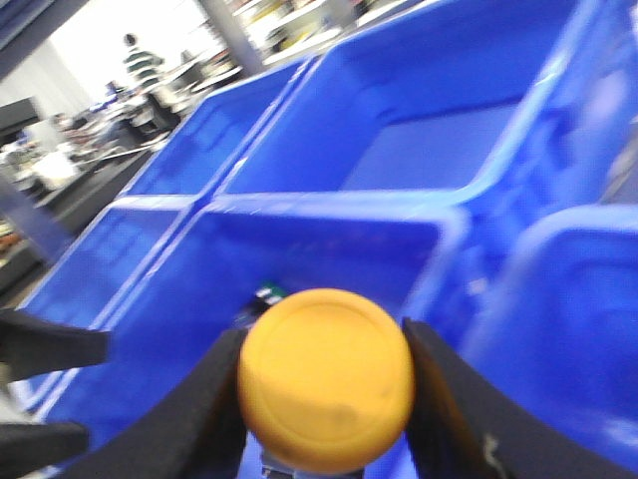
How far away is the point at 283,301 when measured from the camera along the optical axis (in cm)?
11.1

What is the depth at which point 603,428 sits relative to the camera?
0.339 meters

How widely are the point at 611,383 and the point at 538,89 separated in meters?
0.221

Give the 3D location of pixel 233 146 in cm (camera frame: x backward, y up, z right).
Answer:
(-113.3, 18.9, -19.0)

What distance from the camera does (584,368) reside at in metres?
0.319

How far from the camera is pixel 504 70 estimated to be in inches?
24.60

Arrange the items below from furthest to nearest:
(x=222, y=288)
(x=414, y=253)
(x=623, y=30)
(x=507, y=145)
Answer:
(x=222, y=288) > (x=623, y=30) > (x=414, y=253) > (x=507, y=145)

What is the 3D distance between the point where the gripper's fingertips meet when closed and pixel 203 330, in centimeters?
57.0

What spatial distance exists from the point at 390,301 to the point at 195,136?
708 millimetres

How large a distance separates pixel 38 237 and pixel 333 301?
1004 millimetres

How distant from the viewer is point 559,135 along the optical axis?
1.289 feet

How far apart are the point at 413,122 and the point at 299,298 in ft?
2.384

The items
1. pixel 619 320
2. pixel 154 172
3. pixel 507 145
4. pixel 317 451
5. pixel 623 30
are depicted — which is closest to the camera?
pixel 317 451

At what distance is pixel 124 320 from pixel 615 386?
504 mm

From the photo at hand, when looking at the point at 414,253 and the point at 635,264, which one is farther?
the point at 414,253

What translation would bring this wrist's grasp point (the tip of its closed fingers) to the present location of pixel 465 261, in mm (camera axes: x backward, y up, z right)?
(-216, 9, 98)

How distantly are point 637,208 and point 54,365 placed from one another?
347 mm

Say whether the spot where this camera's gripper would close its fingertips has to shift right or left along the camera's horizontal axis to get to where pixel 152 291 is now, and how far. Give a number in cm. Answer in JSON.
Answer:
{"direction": "left", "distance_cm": 20.7}

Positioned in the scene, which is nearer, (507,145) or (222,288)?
(507,145)

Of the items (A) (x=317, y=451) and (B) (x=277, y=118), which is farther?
(B) (x=277, y=118)

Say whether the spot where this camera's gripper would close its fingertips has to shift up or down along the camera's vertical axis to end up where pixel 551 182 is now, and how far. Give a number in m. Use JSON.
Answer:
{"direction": "up", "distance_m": 0.069}

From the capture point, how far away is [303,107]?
0.734 meters

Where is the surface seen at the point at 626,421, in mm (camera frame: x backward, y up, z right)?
(-340, -133, 213)

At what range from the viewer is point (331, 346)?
0.105 metres

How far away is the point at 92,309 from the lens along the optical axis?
3.112 feet

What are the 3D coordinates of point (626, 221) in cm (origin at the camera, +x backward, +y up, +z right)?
(-25.9, 0.4, 16.2)

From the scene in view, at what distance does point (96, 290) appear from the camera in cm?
95.4
